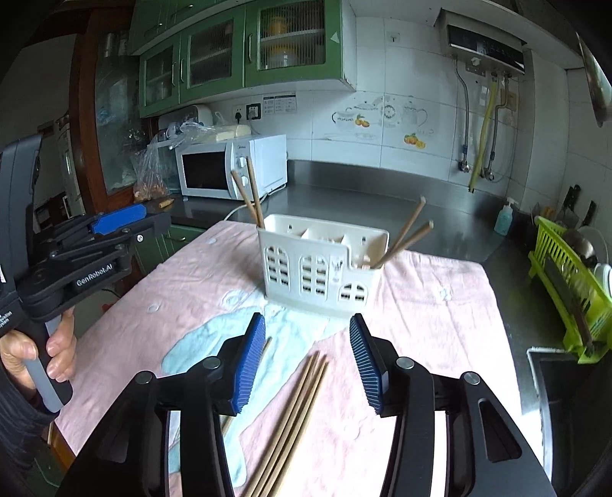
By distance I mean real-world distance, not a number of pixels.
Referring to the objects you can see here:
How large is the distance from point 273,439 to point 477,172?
3.858ft

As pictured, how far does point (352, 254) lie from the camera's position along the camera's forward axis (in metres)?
0.38

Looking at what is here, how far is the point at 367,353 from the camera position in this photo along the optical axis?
0.279 ft

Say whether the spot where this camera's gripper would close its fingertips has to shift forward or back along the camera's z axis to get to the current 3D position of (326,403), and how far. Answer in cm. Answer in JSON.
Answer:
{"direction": "forward", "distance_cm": 13.3}

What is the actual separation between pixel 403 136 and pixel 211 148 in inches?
32.42

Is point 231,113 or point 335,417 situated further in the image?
point 231,113

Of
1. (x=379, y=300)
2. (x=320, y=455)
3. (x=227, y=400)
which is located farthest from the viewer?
(x=379, y=300)

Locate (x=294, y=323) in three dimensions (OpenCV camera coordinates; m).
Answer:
(-0.017, 0.104, 0.380)

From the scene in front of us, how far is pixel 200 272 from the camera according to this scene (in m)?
0.49

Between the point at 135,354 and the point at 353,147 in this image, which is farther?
the point at 353,147

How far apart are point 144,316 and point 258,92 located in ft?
3.37

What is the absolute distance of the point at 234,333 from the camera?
36.1cm

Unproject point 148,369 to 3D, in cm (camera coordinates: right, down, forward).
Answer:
(-24.6, 17.2, 28.0)

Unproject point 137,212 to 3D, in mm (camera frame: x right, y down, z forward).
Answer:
(-155, -44, 174)

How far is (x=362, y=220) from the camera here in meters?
0.77

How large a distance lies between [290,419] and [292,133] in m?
1.14

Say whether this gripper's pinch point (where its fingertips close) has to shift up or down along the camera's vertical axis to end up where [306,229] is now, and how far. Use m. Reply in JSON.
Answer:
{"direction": "up", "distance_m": 0.086}

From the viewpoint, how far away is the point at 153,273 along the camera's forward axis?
48.7 centimetres

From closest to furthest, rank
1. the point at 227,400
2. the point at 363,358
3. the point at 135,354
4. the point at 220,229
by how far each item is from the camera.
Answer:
the point at 227,400
the point at 363,358
the point at 135,354
the point at 220,229

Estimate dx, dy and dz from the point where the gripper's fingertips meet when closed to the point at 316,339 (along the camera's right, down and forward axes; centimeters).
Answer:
(1.6, 8.7, 22.4)

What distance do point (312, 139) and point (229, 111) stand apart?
1.670 feet

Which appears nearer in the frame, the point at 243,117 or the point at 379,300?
the point at 379,300

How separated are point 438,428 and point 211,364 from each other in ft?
1.01

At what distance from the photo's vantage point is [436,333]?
0.34 meters

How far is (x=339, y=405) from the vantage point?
25.9 cm

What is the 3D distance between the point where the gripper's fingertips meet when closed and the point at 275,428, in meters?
0.20

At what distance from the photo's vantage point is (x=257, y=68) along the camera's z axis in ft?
2.06
